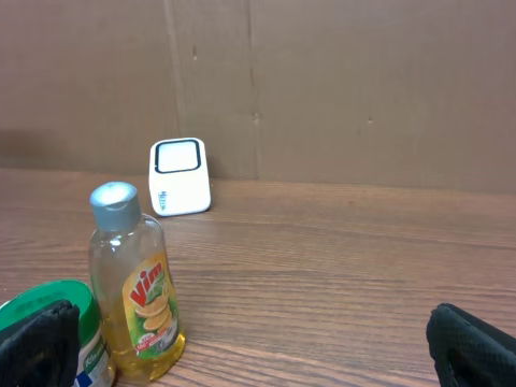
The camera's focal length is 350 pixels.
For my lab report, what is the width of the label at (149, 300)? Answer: 1.6 inches.
